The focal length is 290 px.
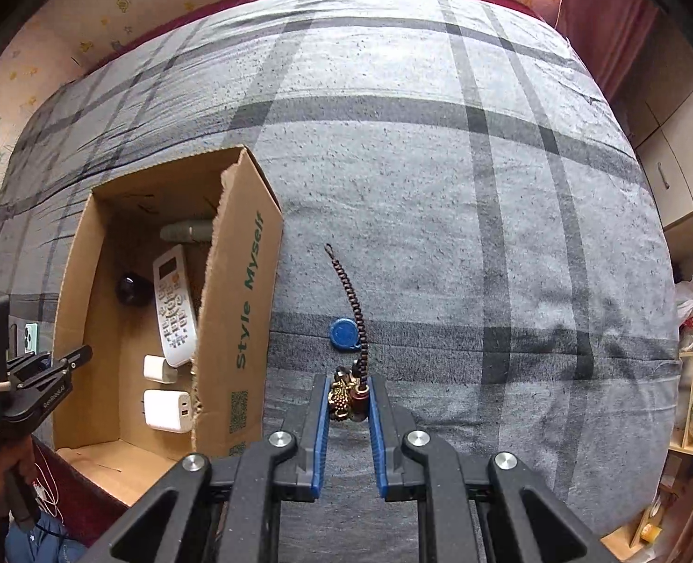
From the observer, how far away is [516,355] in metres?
0.236

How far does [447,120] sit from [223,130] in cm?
30.6

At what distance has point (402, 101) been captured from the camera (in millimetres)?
332

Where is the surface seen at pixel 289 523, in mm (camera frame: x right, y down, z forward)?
(-59, 242, 209)

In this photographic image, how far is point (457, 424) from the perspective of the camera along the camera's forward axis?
22.8 cm

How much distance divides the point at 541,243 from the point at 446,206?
0.118 metres

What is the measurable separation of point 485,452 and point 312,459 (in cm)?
23.4

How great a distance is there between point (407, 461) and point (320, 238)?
0.242m

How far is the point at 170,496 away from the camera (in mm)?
44

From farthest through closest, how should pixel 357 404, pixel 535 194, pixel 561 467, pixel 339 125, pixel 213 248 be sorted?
pixel 339 125
pixel 535 194
pixel 561 467
pixel 213 248
pixel 357 404

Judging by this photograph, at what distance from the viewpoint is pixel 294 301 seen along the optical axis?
27.3 centimetres

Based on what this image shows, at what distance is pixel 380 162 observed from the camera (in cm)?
30.8

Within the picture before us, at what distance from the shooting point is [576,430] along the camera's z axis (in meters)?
0.204

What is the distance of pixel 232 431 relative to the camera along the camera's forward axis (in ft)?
0.602

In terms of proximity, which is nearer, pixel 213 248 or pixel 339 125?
pixel 213 248

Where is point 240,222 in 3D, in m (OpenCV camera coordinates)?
(-0.078, -0.045, 0.200)

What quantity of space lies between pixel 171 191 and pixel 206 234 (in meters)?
0.065

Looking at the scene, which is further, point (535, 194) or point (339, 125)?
point (339, 125)

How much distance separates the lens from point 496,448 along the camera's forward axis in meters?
0.213

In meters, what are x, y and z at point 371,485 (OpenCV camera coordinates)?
(0.023, 0.189, 0.219)

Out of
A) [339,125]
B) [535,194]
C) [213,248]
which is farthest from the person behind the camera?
[339,125]

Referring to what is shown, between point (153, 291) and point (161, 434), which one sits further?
point (153, 291)

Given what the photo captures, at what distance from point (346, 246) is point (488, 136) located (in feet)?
0.799
